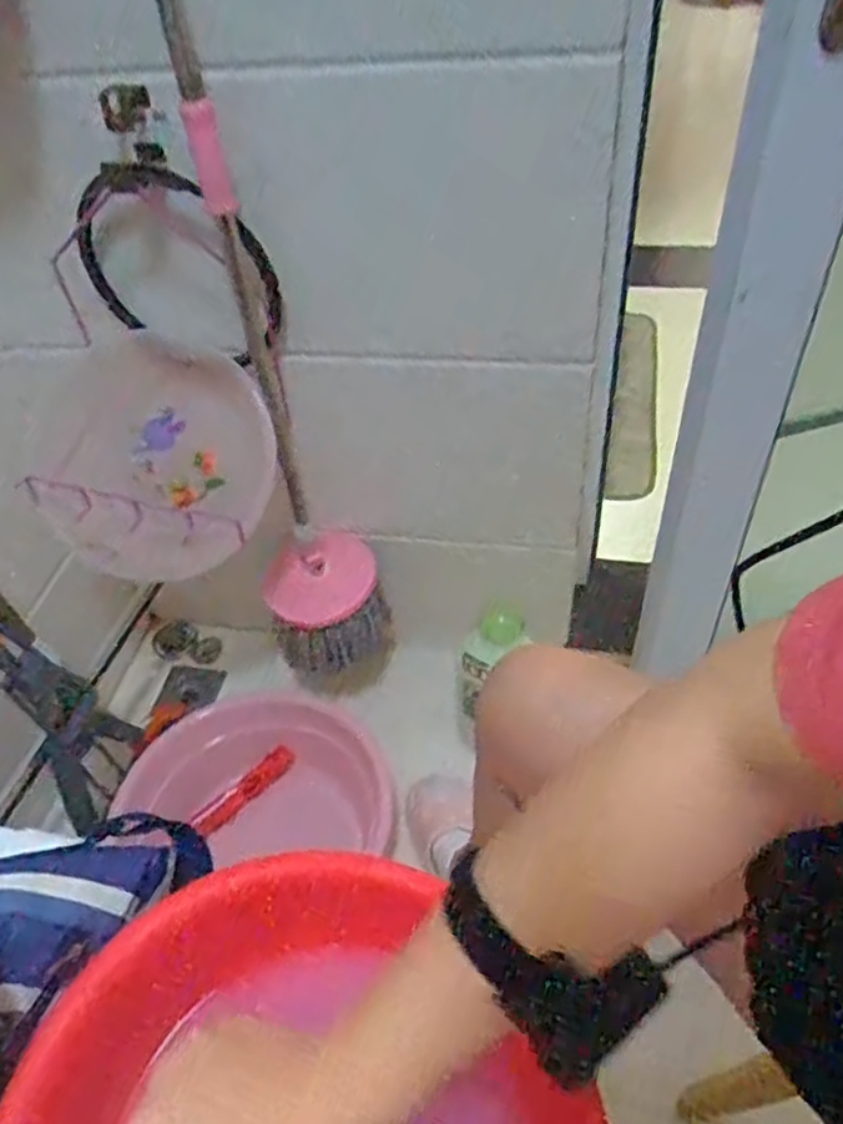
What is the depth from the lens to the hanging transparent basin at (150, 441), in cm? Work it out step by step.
Edge pixels: (24, 471), (278, 469)
True span across the view ~ 33.4 cm
Apparent span = sqrt((278 - 24)**2 + (471 - 469)**2) = 254 px
Focal length ~ 770 px
Depth = focal length * true span / apparent span = 770 * 33.4 / 254 = 101.3 cm
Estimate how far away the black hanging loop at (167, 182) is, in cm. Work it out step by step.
Edge pixels: (80, 256), (268, 256)
True span across the view ~ 20.7 cm
Apparent span = 268 - 80 = 188 px
Depth = focal length * true span / apparent span = 770 * 20.7 / 188 = 84.8 cm
